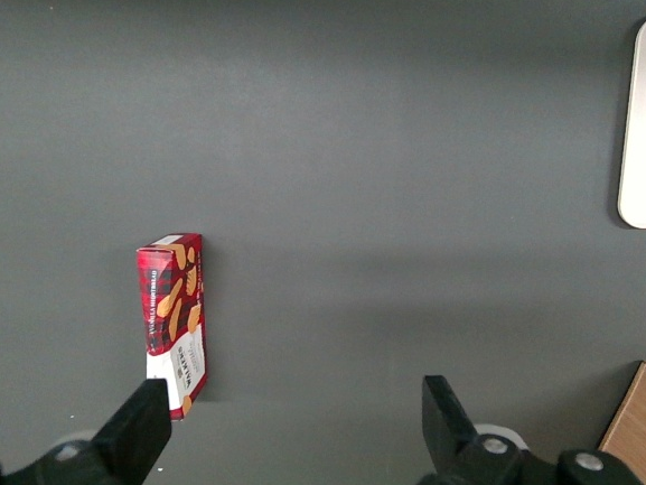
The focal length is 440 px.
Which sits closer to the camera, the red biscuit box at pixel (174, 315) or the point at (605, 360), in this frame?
red biscuit box at pixel (174, 315)
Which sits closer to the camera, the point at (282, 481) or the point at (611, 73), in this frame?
point at (611, 73)
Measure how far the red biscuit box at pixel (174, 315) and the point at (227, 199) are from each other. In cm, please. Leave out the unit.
15.2
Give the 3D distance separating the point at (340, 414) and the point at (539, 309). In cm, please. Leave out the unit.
29.6
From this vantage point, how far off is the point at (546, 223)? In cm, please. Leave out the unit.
54.3
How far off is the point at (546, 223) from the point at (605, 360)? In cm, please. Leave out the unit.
20.6
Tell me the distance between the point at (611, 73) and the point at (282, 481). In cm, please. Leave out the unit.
67.3
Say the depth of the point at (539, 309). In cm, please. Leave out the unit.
56.2
